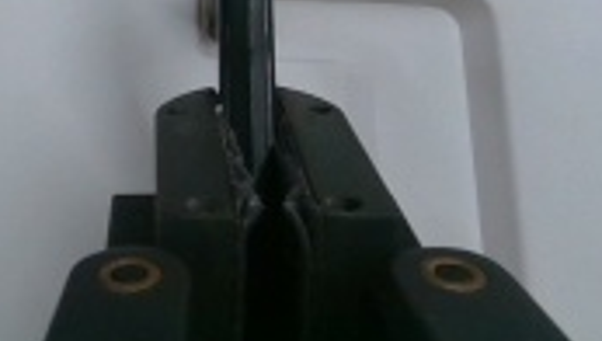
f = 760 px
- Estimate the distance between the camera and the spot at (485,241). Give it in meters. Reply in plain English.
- The estimated depth of the spot at (485,241) from the camera is 0.181 m.
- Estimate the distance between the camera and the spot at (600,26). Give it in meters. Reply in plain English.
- The estimated depth of the spot at (600,26) from the camera is 0.194 m.
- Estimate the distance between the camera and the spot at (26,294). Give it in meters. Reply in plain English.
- The estimated depth of the spot at (26,294) from the camera is 0.139 m.
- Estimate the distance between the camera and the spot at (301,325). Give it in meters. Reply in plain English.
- The estimated depth of the spot at (301,325) from the camera is 0.085 m.
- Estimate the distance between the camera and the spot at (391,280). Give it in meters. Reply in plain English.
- The estimated depth of the spot at (391,280) from the camera is 0.077 m.
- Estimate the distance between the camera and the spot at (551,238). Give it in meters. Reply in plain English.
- The estimated depth of the spot at (551,238) from the camera is 0.179 m.
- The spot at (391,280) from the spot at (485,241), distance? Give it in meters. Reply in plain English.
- As the crow flies, the spot at (391,280) to the spot at (485,241) is 0.109 m.
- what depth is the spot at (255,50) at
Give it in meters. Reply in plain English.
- From the look of it, the spot at (255,50) is 0.109 m from the camera.
